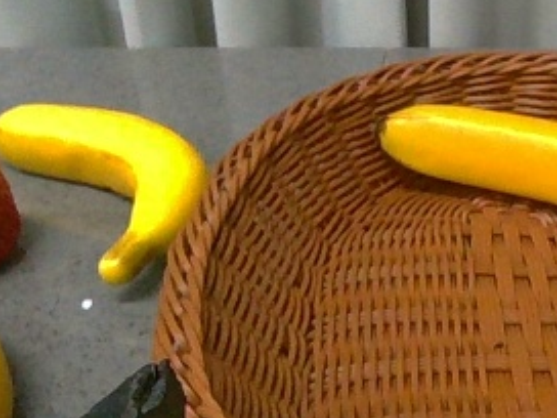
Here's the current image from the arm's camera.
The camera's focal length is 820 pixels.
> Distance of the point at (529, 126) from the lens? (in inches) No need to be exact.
About 15 inches.
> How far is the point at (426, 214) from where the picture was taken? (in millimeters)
Close to 407 millimeters.
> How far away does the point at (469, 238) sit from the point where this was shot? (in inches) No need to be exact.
Maybe 15 inches.
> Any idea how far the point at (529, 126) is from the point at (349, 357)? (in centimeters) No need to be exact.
roughly 15 centimeters
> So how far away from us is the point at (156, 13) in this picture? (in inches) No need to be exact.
It's about 27 inches away.
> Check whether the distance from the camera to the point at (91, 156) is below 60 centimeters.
yes
